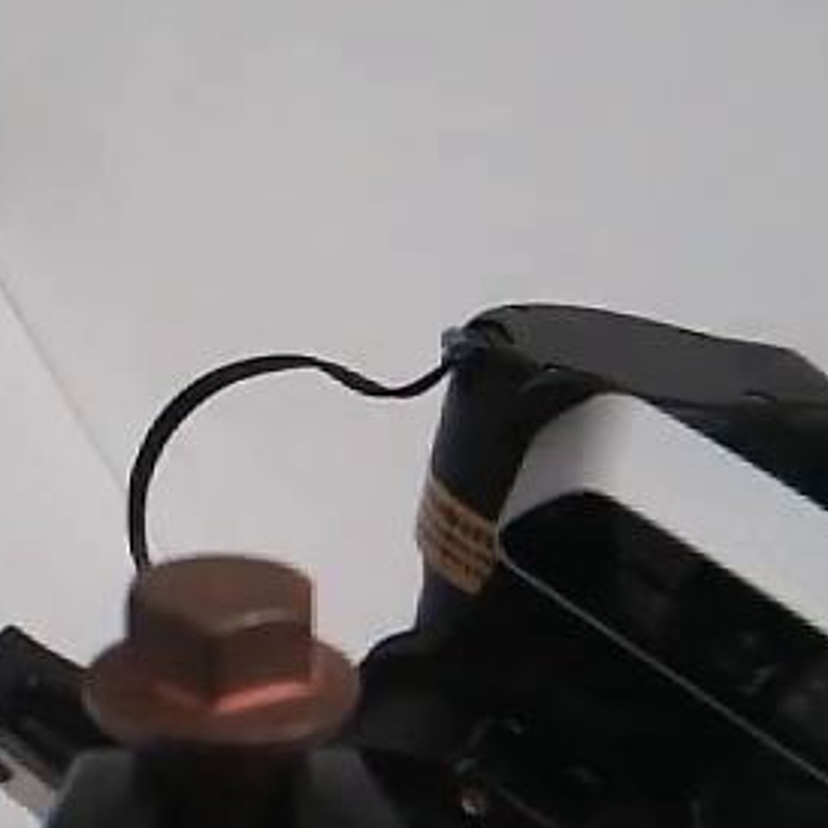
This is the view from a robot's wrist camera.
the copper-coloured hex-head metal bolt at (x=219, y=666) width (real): 1.6 cm.
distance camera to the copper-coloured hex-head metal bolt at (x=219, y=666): 9.9 cm.
